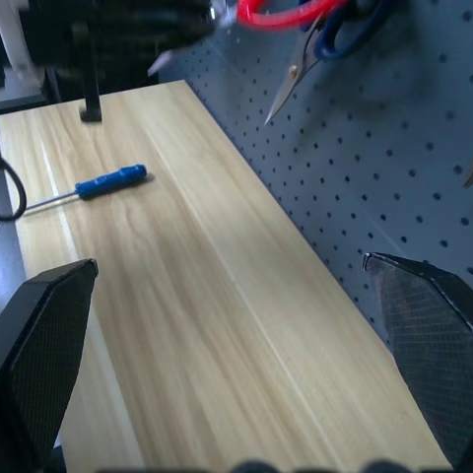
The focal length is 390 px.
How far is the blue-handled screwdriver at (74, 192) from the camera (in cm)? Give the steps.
True size: about 14.4 cm
Edges: (28, 207), (146, 170)
Size in the image = sqrt((146 - 28)^2 + (207 - 170)^2) = 124 px
Distance from the camera = focal length * true size / size in the image = 390 * 14.4 / 124 = 45.3 cm
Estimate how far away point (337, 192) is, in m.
0.361
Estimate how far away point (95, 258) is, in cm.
40.7
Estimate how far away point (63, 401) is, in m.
0.080
